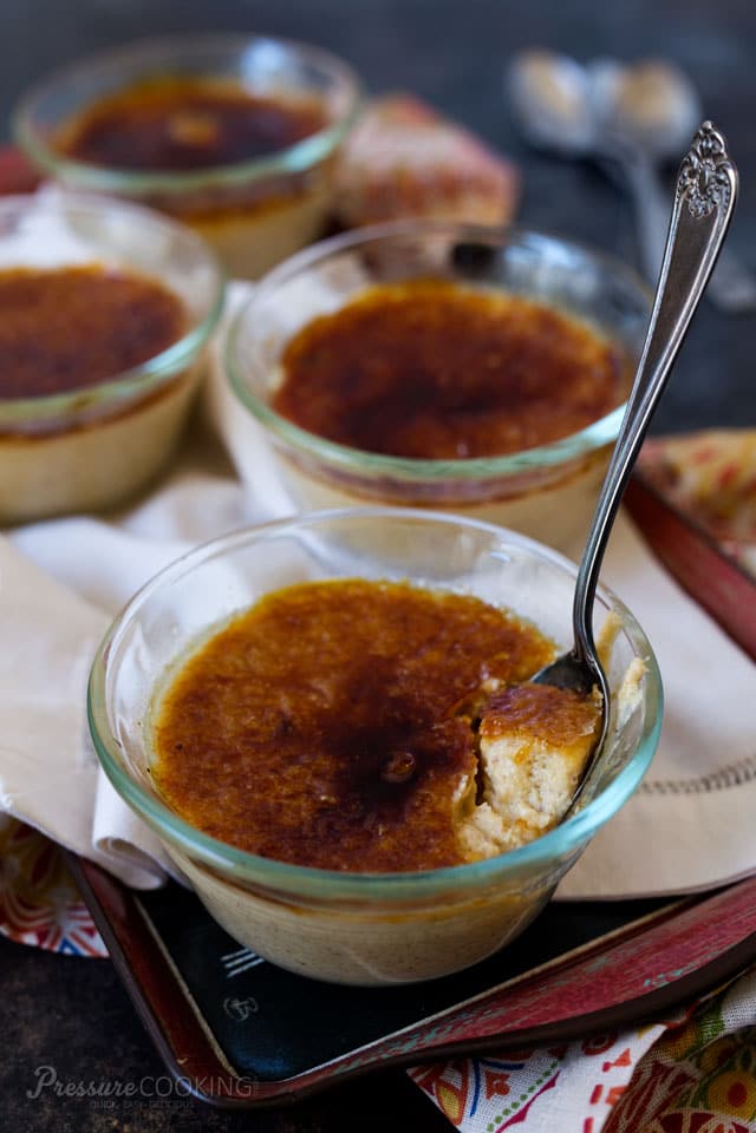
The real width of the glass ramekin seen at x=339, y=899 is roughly 3.6 in.
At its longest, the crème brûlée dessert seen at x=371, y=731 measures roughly 3.2 in.
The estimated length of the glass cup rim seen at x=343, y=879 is 3.7 in.
